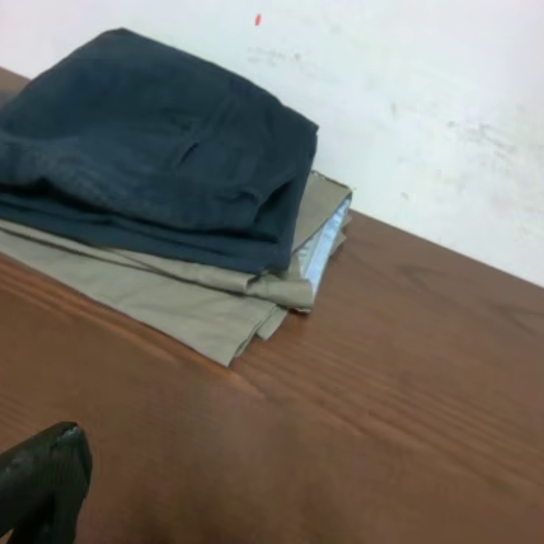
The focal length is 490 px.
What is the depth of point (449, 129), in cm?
54.9
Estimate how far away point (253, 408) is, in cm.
31.4
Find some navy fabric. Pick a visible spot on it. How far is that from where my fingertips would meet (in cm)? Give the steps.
Where the fingertips would meet: at (319, 446), depth: about 9.5 cm
Navy fabric: at (144, 156), depth: about 41.0 cm
Ahead = object depth - fingertip depth = 41.0 - 9.5 = 31.5 cm
Right of the fingertips: about -15.0 cm
Down from the fingertips: about -13.1 cm
Straight-line distance = sqrt(ahead^2 + right^2 + down^2) = sqrt(31.5^2 + (-15.0)^2 + (-13.1)^2) = 37.3 cm
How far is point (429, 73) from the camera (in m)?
0.53
